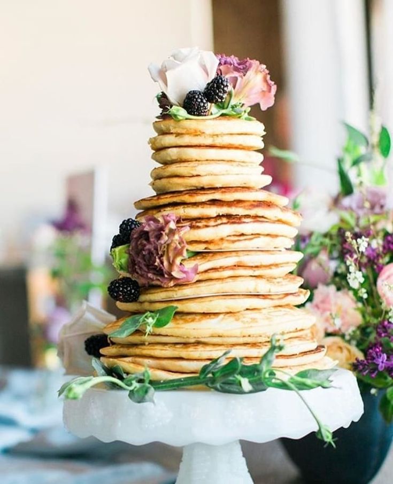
How long is the pancake at <198, 364> from one end to the other? 0.195 meters.
Hey, how wide's the blackberry at <124, 289>? 0.027 meters.
Tell me how long the golden brown pancake at <222, 303> is, end to end. 0.159 meters.
Distance between the blackberry at <124, 289> and the pancake at <198, 364> please 0.097 meters.
The green sprig at <213, 379> length? 0.216 meters.
